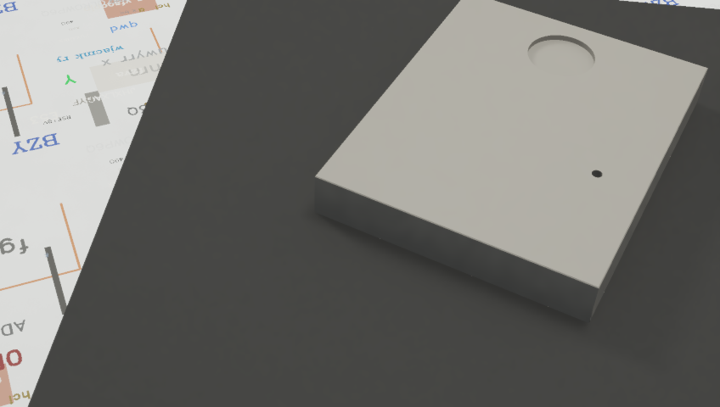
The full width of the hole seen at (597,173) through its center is 6mm.
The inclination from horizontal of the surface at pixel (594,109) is 0 deg.
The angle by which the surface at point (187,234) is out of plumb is 90 deg.
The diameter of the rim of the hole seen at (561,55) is 43mm.
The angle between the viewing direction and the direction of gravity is 45 deg.
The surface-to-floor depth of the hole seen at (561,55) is 4mm.
